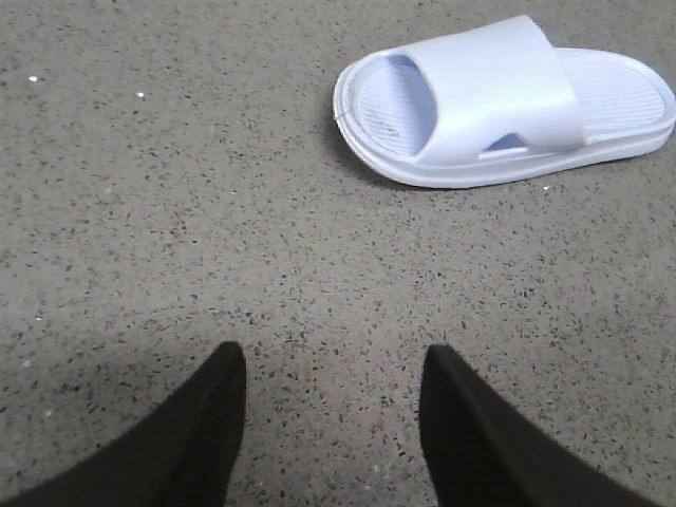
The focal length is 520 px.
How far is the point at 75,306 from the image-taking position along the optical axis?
228 mm

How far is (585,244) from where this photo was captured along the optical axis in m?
0.310

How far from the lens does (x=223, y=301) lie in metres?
0.244

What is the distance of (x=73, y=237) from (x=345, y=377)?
14.1cm

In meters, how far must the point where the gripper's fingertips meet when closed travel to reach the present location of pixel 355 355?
0.133

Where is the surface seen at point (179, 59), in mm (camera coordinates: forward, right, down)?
(306, -93, -101)

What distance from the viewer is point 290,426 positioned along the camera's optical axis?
225 millimetres

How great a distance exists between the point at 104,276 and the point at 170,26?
0.164 m

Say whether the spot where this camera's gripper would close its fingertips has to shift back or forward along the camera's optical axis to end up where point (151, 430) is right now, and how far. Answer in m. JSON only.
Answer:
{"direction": "back", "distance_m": 0.040}

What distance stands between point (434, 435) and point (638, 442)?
0.210 metres

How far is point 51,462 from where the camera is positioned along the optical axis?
0.653ft

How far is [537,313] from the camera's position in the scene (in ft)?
0.919

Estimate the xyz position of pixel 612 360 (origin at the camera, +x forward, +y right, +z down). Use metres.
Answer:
(0.277, 0.144, 0.067)

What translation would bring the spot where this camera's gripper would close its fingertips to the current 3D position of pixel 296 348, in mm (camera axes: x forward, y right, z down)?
(125, -19, 20)

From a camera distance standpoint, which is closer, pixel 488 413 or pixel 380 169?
pixel 488 413

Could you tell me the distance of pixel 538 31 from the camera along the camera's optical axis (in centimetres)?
29.9

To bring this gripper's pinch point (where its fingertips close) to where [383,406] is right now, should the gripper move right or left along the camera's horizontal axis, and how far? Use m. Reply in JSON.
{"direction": "right", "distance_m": 0.021}

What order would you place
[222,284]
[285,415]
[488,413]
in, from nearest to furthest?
[488,413] → [285,415] → [222,284]

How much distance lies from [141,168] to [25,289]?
7.8 cm

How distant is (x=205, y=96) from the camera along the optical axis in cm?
29.8

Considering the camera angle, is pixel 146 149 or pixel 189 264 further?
pixel 146 149

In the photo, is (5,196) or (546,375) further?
(546,375)

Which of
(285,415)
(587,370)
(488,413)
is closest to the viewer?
(488,413)

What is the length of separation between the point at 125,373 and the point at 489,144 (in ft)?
0.689

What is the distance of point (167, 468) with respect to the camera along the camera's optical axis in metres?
0.066

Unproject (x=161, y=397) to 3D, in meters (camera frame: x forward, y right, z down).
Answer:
(0.218, -0.074, 0.069)
